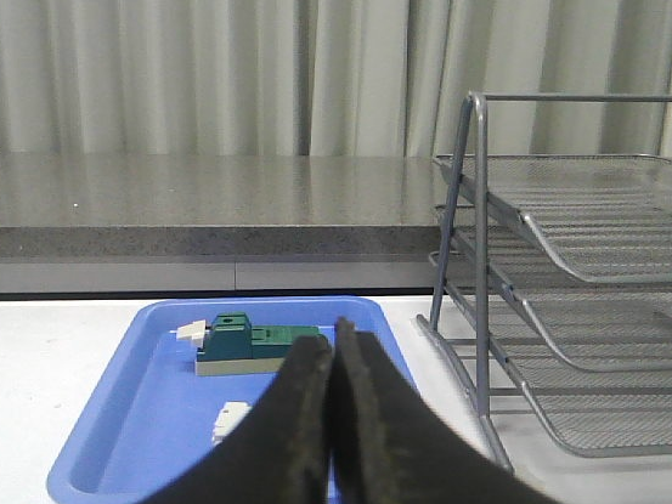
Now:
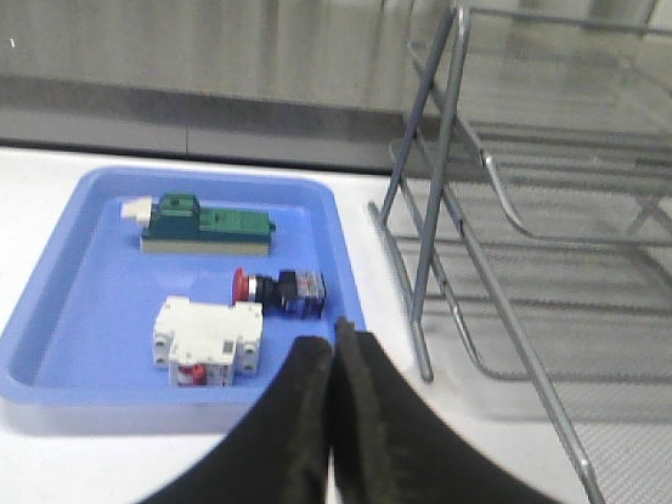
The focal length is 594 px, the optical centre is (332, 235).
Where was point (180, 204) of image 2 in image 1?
[232, 321]
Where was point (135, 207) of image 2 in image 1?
[190, 328]
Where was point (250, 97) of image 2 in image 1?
[292, 226]
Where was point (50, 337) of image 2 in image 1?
[109, 456]
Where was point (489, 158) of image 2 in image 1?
[527, 216]
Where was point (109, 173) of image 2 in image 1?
[164, 306]
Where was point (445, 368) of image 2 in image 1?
[525, 464]
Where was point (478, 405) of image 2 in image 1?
[569, 496]
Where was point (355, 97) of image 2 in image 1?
[390, 218]
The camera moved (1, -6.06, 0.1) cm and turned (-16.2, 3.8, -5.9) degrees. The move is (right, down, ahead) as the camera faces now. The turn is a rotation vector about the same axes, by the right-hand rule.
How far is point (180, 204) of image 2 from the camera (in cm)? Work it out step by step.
Same point in image 1: (232, 321)
Lens distortion: small
Without the rotation = (232, 321) rotated by (16.2, -3.8, 5.9) degrees = (191, 139)
Parallax in y = 139 - 204 = -65 px
Pixels from centre = 139 - 235 = -96 px
Depth = (focal length * move down - pixels from centre * move ahead) / parallax = (594 * (-6.06) - (-96) * 0.1) / (-65) = (-3599.64 - (-9.6)) / (-65) = -3590.04 / (-65) = 55.2 cm
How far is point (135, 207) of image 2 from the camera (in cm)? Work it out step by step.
Same point in image 1: (190, 328)
Lens distortion: small
Without the rotation = (190, 328) rotated by (16.2, -3.8, 5.9) degrees = (147, 142)
Parallax in y = 142 - 207 = -65 px
Pixels from centre = 142 - 235 = -93 px
Depth = (focal length * move down - pixels from centre * move ahead) / parallax = (594 * (-6.06) - (-93) * 0.1) / (-65) = (-3599.64 - (-9.3)) / (-65) = -3590.34 / (-65) = 55.2 cm
